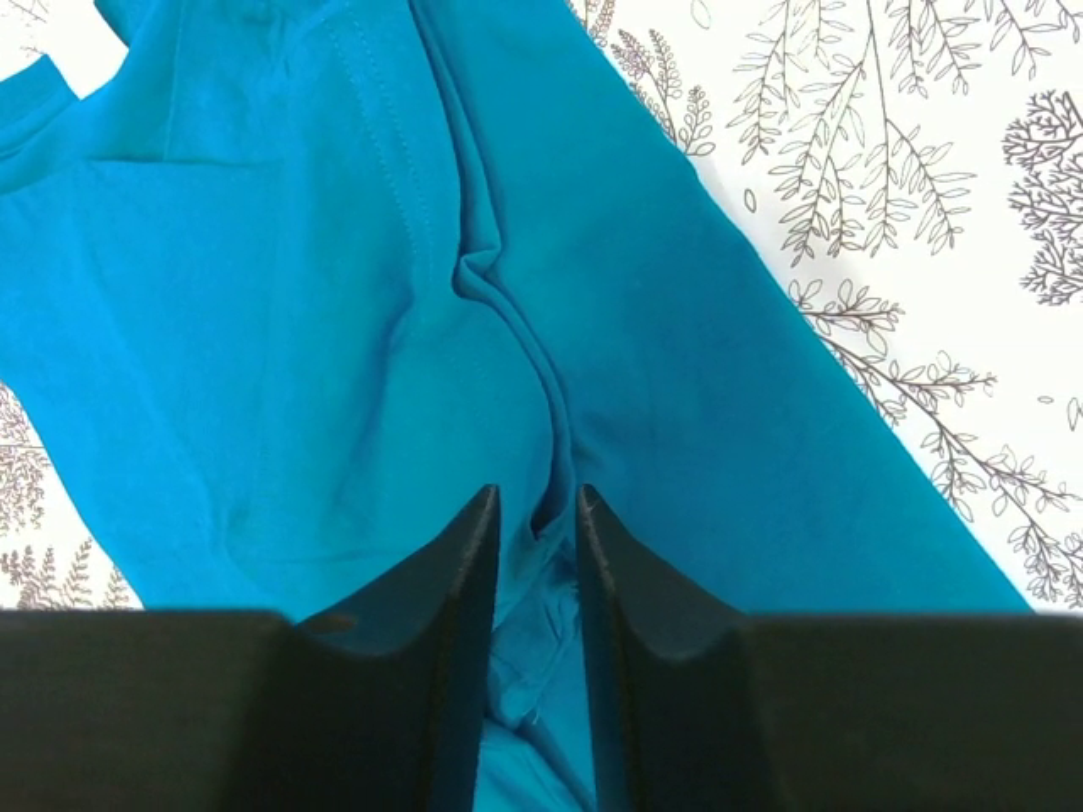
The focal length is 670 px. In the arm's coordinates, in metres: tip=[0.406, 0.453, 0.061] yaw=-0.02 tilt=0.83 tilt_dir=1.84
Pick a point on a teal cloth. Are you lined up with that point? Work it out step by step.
Teal cloth: at (356, 257)
Spot straight below the gripper: (570, 476)
Offset right in the picture ≈ -0.061 m
Offset up in the picture ≈ 0.060 m
Picture right, in the arm's axes = (cos(yaw), sin(yaw)) = (cos(-0.02), sin(-0.02)) = (1.000, -0.020)
Picture up, in the arm's axes = (-sin(yaw), cos(yaw)) = (0.020, 1.000)
Move = offset right * picture right + offset up * picture up = -0.061 * (1.000, -0.020) + 0.060 * (0.020, 1.000) = (-0.060, 0.061) m
Goal = tip + move = (0.406, 0.453) + (-0.060, 0.061) = (0.346, 0.514) m
Length of the move = sqrt((-0.060)^2 + 0.061^2) = 0.086 m
Lined up (within 0.02 m)? 0.086 >= 0.02, so no
